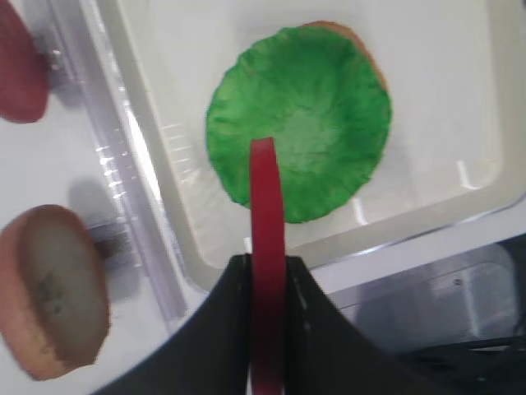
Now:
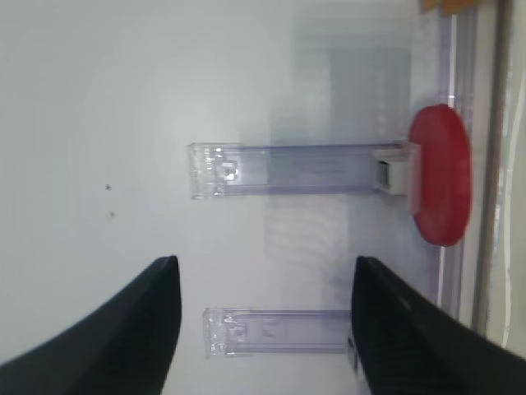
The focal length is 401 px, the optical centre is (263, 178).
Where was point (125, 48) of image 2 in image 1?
out of view
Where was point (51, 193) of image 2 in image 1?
out of view
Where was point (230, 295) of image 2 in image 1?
out of view
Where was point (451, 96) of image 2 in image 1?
out of view
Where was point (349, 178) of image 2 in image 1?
out of view
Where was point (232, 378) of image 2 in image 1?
out of view
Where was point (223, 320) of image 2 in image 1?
out of view
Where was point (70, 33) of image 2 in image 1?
out of view
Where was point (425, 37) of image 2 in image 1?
out of view
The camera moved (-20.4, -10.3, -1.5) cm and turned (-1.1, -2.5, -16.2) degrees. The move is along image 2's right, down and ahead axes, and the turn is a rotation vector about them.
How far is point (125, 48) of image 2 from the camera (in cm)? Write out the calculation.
Same point in image 1: out of view, so can't triangulate
Depth: about 27.0 cm
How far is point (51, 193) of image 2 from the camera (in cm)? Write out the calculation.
Same point in image 1: out of view, so can't triangulate
Depth: about 29.4 cm
